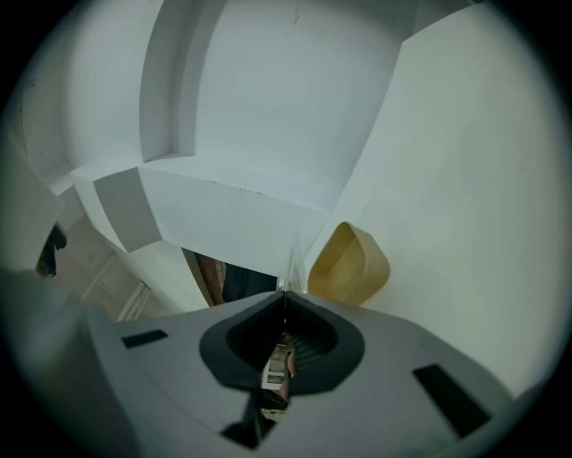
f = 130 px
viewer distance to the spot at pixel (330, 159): 17.6 in
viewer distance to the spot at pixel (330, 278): 10.5 in
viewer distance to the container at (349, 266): 8.7 in
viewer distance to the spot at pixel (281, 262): 21.6 in
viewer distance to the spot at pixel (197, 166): 15.8 in
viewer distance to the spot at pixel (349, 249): 9.3 in
